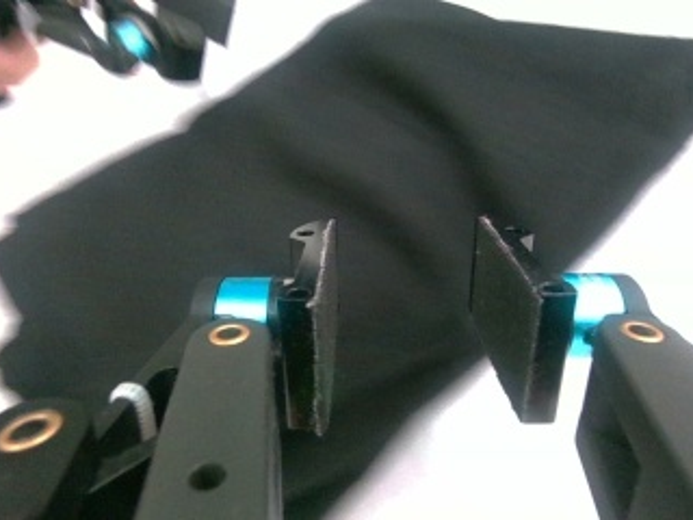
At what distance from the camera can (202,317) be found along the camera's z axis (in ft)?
0.269

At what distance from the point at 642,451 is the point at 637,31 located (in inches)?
9.59

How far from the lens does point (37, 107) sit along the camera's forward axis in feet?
1.051

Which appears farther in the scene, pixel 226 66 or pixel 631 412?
pixel 226 66

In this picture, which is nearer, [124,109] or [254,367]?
[254,367]

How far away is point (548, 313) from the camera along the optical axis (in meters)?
0.077

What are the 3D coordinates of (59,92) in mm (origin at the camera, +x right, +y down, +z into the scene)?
(-197, -116, 327)

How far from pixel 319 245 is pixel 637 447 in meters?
0.065

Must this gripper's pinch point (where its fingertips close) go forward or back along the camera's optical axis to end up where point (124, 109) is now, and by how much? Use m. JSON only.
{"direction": "forward", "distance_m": 0.179}

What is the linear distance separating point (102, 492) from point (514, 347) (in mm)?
70

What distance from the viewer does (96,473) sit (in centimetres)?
5.7

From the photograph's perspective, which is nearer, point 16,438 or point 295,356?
point 16,438

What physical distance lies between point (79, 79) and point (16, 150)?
0.075 metres

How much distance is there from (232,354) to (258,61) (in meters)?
0.258

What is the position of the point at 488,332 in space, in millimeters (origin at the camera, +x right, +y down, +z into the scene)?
(32, 16, 105)

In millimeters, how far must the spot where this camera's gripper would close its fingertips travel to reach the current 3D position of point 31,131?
297

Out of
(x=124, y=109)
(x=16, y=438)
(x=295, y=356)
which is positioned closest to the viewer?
(x=16, y=438)

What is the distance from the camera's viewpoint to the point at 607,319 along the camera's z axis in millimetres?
73

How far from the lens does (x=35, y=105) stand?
0.322 metres

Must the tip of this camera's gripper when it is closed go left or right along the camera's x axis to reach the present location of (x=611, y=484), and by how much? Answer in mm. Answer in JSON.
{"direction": "right", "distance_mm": 27}

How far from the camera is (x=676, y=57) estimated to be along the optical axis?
0.204 metres

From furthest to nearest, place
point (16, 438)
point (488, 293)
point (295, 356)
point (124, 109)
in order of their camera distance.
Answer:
1. point (124, 109)
2. point (488, 293)
3. point (295, 356)
4. point (16, 438)

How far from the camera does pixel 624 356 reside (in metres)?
0.065

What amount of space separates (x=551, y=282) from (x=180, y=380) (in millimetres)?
61

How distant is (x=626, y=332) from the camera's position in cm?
7.0

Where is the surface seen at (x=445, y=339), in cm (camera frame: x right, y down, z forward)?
(3.9, 3.1, 18.7)

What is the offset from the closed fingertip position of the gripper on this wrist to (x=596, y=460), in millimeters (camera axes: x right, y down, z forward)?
(27, 25, -40)
